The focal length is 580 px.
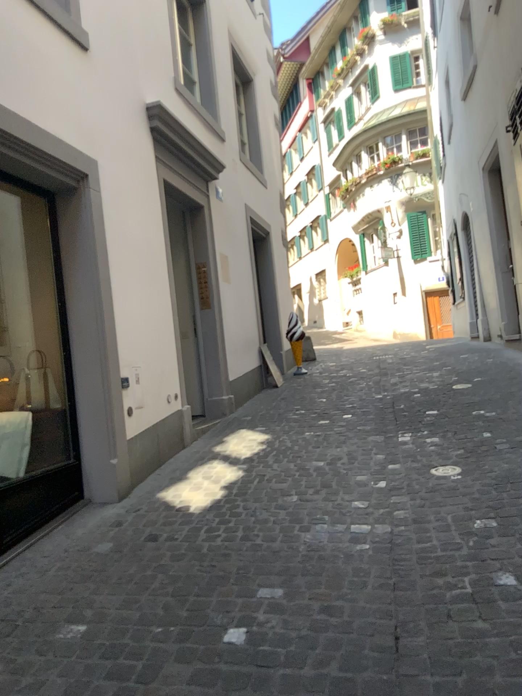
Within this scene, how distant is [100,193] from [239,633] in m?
2.98

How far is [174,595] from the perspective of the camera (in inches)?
96.5

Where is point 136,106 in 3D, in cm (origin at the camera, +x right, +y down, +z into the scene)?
(-104, -198, 476)

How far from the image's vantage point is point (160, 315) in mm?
4828

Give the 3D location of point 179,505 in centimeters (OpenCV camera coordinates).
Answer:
(-50, 97, 351)

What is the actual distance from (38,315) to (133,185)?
1309 mm

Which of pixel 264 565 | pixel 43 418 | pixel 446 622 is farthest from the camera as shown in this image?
pixel 43 418

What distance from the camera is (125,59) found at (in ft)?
15.3

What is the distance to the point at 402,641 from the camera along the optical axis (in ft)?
6.59

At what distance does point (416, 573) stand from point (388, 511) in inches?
26.8

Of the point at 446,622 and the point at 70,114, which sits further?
the point at 70,114

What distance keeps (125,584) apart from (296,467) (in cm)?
170

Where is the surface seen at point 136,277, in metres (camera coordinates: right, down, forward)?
(-0.97, -0.53, 4.45)

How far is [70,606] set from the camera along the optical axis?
2.47 meters

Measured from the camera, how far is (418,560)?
2.53m

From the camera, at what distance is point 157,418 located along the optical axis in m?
4.57

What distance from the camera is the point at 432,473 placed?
3568 millimetres

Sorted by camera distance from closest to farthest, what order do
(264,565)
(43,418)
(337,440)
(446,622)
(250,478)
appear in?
1. (446,622)
2. (264,565)
3. (43,418)
4. (250,478)
5. (337,440)

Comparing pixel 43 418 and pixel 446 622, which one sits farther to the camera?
pixel 43 418

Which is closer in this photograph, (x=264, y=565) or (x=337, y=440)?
(x=264, y=565)

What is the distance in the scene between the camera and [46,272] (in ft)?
13.3

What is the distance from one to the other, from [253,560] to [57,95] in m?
2.94

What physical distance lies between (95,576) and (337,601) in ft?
3.81
